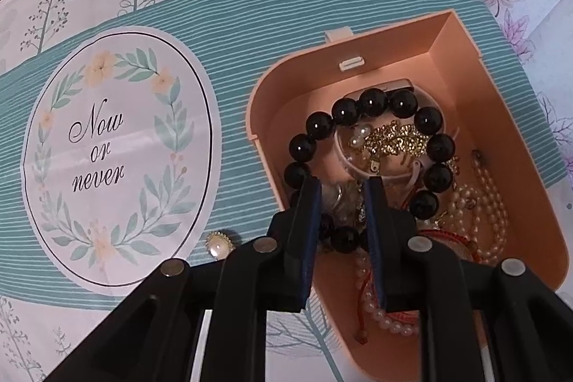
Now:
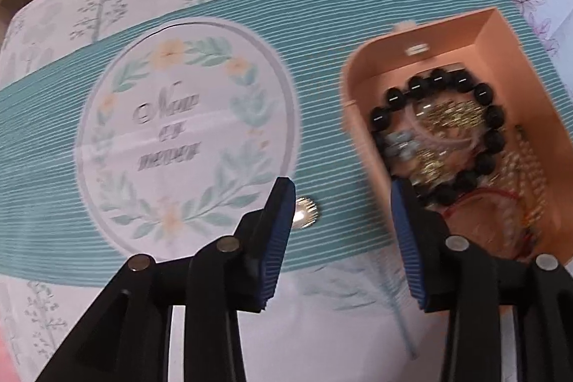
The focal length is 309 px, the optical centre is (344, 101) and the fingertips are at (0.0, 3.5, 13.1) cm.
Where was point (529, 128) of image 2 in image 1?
[488, 154]
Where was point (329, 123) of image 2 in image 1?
[249, 149]
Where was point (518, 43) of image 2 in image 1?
[478, 54]
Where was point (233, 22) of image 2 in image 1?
[162, 31]
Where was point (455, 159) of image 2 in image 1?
[393, 196]
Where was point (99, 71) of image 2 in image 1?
[41, 84]
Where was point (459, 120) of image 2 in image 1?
[403, 146]
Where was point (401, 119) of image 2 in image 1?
[327, 149]
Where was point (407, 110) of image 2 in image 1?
[334, 138]
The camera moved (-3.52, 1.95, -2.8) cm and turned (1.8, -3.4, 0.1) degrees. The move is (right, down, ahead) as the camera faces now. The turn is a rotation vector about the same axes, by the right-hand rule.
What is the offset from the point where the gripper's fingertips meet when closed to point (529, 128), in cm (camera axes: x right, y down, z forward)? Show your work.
Match in image 1: (488, 154)
Lens distortion: noticeable, but triangulation still works here
Corrected for the turn = (488, 154) rotated by (-1.8, 3.4, -0.1) degrees = (512, 166)
Disparity in y = 166 - 128 = 38 px
Pixels from centre = 166 - 101 = 65 px
Depth = (focal length * move down - pixels from centre * move ahead) / disparity = (309 * 1.95 - 65 * (-2.8)) / 38 = (602.55 - (-182)) / 38 = 784.55 / 38 = 20.6 cm
Right of the camera ≈ 14.2 cm
Down from the camera ≈ 2.1 cm
Offset = (right, down, depth) - fingertips = (14.2, 2.1, 20.6) - (0.0, 3.5, 13.1) = (14.2, -1.4, 7.5) cm
Would closing now pinch that exact spot? no
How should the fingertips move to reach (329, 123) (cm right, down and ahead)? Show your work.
Match in image 1: (249, 149)
Lens distortion: small
Corrected for the turn = (249, 149) rotated by (-1.8, 3.4, -0.1) degrees = (268, 158)
Disparity in x = 268 - 329 = -61 px
Pixels from centre = 268 - 344 = -76 px
Depth = (focal length * move right - pixels from centre * move ahead) / disparity = (309 * (-3.52) - (-76) * (-2.8)) / (-61) = (-1087.68 - 212.8) / (-61) = -1300.48 / (-61) = 21.3 cm
Right of the camera = (x - centre x) * depth / focal length = (329 - 344) * 21.3 / 309 = -1.0 cm
Down from the camera = (y - centre y) * depth / focal length = (123 - 101) * 21.3 / 309 = 1.5 cm
Offset = (right, down, depth) - fingertips = (-1.0, 1.5, 21.3) - (0.0, 3.5, 13.1) = (-1.0, -2.0, 8.2) cm
Would closing now pinch that exact spot? no
